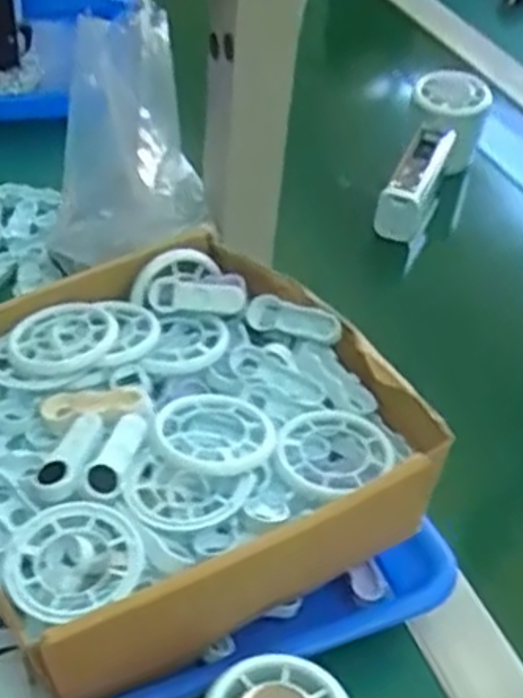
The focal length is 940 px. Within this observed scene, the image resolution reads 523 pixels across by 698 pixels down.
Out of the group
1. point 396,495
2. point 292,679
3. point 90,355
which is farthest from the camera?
point 90,355

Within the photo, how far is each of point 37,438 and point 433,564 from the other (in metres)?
0.200

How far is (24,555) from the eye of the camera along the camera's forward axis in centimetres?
38.5

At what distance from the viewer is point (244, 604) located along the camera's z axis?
1.307ft

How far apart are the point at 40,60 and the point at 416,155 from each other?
14.24 inches

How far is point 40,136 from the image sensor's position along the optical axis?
753 millimetres

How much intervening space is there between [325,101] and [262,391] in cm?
92.4

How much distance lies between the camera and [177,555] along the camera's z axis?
1.279 feet

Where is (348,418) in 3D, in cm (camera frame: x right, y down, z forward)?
(4.2, 3.5, 46.0)

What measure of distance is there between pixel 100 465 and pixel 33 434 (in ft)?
0.179

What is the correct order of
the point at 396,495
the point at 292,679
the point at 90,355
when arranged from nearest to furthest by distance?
1. the point at 292,679
2. the point at 396,495
3. the point at 90,355

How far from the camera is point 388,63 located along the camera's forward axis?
123.8cm

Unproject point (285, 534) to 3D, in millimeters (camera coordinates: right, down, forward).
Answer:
(10, 76, 375)

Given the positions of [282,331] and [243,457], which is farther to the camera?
[282,331]

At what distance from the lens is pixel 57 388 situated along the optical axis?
17.90 inches

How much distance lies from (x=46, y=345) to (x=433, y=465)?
203 mm

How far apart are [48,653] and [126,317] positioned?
19.9cm

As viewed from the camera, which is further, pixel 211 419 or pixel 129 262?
pixel 129 262

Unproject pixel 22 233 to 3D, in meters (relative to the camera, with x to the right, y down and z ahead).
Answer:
(-0.169, -0.080, 0.657)

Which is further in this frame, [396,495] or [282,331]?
[282,331]

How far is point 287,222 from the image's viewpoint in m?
1.379

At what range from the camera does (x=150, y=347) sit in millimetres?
471

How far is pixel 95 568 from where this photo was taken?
386 millimetres
